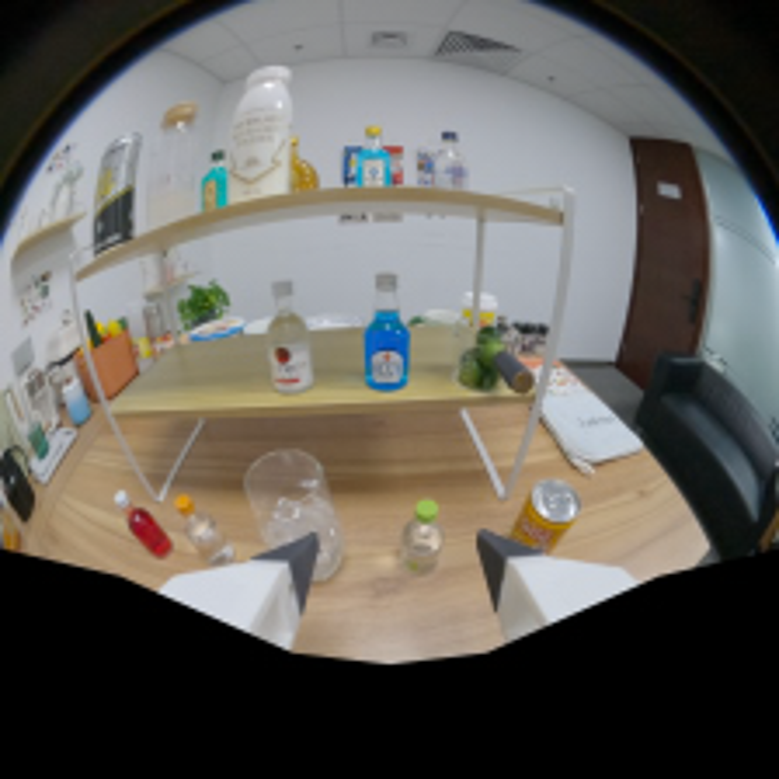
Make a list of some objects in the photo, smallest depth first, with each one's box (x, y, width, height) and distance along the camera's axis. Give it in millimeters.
- yellow beverage can: [511, 480, 70, 73]; 225 mm
- bottle with orange cap: [174, 494, 62, 73]; 233 mm
- bottle with green cap: [400, 501, 45, 73]; 235 mm
- white bottle: [268, 282, 45, 111]; 237 mm
- blue liquor bottle: [202, 150, 28, 62]; 238 mm
- clear liquor bottle: [365, 275, 45, 115]; 246 mm
- clear liquor bottle: [355, 125, 38, 63]; 248 mm
- white bottle: [435, 132, 34, 59]; 255 mm
- clear plastic pitcher: [243, 449, 101, 132]; 259 mm
- two-tier wooden shelf: [73, 188, 501, 313]; 297 mm

